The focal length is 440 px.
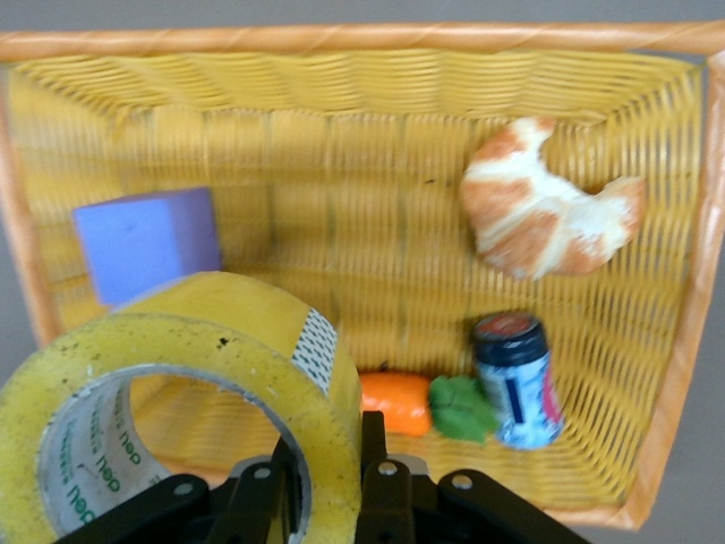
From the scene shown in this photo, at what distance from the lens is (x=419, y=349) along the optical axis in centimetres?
32.2

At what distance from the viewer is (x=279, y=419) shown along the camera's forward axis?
0.385 ft

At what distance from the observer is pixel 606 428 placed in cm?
29.1

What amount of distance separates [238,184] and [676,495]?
395 millimetres

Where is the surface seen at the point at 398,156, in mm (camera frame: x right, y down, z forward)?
(21, -76, 284)

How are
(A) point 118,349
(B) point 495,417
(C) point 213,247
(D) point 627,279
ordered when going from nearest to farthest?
(A) point 118,349 → (D) point 627,279 → (B) point 495,417 → (C) point 213,247

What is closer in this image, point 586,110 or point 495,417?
point 586,110

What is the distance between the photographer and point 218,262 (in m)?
0.315

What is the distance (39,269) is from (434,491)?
281 mm

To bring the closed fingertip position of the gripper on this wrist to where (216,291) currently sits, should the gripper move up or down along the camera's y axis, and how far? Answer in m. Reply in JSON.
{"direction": "up", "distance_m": 0.054}

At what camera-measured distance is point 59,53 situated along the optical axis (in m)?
0.229

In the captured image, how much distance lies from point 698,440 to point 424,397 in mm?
201

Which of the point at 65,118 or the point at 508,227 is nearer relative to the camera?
the point at 508,227

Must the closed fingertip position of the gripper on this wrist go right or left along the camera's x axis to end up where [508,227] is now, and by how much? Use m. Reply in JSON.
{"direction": "right", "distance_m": 0.091}

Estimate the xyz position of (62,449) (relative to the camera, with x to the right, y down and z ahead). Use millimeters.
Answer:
(-90, 52, 130)

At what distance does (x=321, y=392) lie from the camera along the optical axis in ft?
0.380

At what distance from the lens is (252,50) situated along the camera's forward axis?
0.216 m

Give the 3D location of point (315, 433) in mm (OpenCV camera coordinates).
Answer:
(-13, 43, 119)

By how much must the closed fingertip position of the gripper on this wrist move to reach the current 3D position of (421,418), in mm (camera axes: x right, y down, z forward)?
(50, 39, 136)

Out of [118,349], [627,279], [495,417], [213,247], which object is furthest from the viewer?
[213,247]

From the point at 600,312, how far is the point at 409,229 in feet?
0.449

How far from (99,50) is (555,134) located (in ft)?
0.838

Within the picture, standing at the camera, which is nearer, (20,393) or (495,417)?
(20,393)

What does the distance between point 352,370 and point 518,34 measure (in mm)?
166

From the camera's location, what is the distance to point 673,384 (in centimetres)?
24.6

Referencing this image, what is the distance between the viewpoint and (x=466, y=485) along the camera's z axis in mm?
107

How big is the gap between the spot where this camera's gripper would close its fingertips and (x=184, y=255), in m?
0.159
